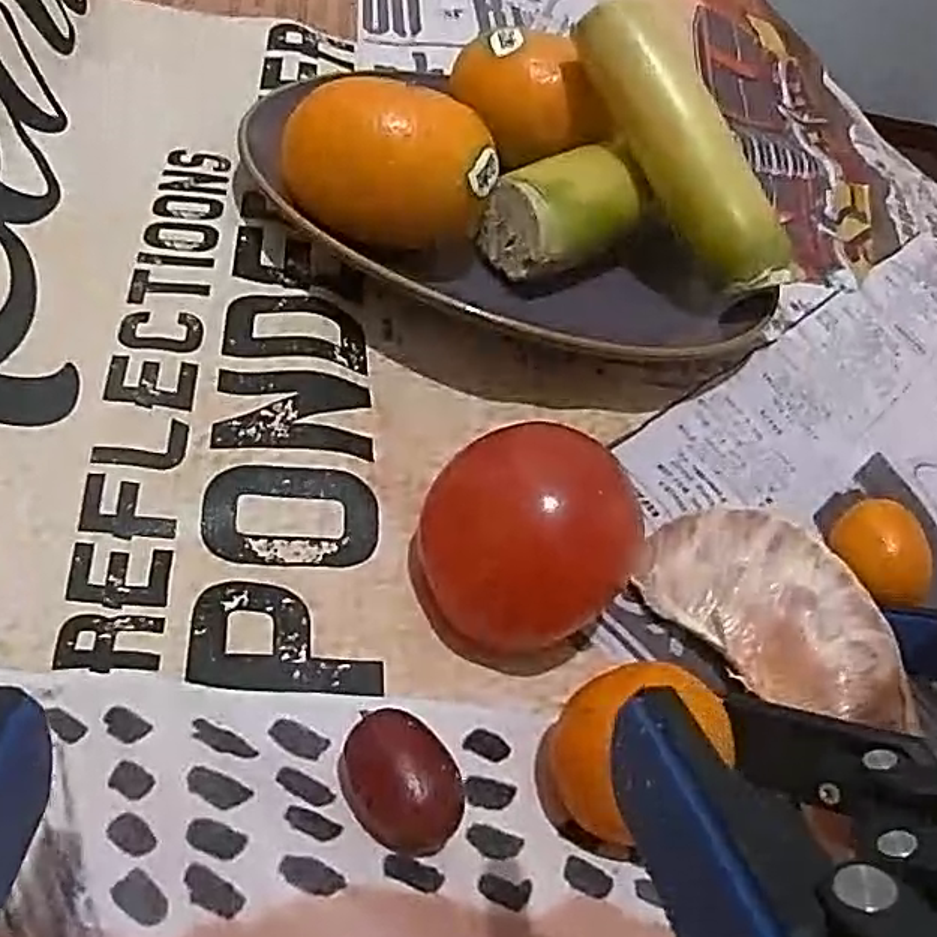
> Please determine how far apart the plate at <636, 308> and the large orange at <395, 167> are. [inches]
The distance is about 4.0 inches.
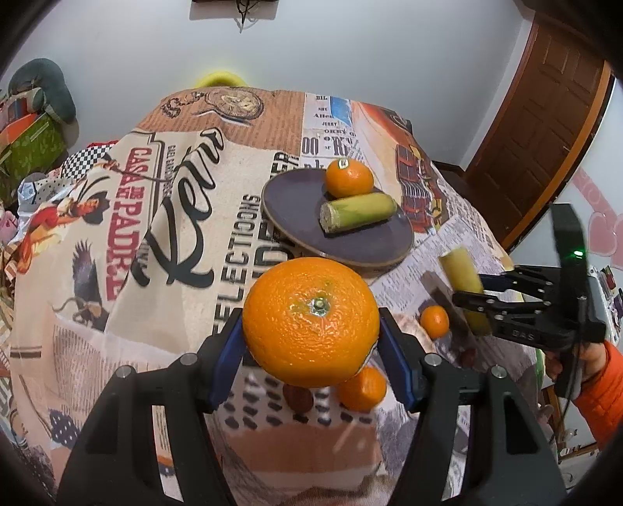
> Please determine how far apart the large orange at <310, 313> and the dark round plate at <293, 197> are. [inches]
The distance is about 8.9 inches.
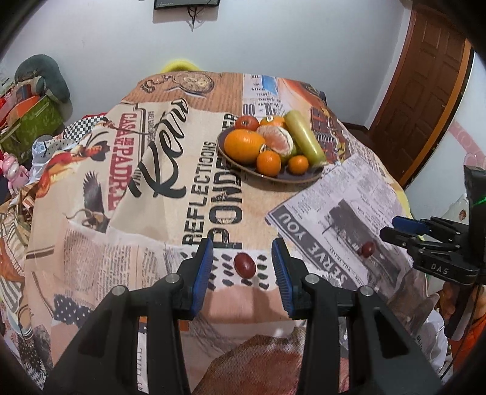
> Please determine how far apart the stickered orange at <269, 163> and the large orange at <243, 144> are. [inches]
The distance is about 1.8 inches.
